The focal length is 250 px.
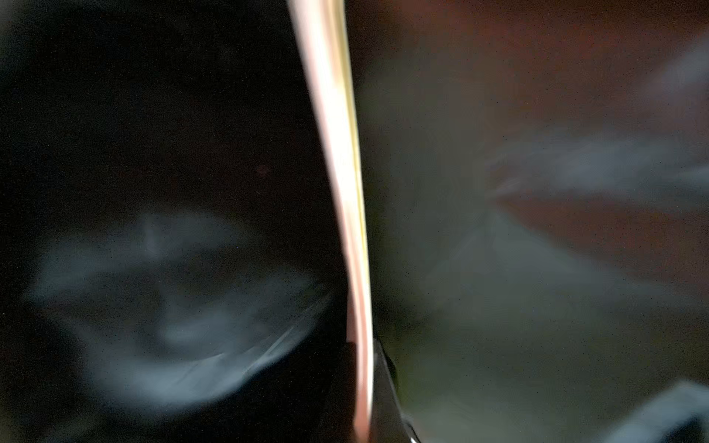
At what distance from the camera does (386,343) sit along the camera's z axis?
0.468 feet

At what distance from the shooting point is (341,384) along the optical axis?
0.073 m

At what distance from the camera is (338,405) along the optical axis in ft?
0.217

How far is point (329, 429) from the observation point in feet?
0.197

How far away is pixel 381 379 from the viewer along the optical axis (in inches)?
2.94

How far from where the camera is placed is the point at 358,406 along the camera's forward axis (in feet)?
0.235

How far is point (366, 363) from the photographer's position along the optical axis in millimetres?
80
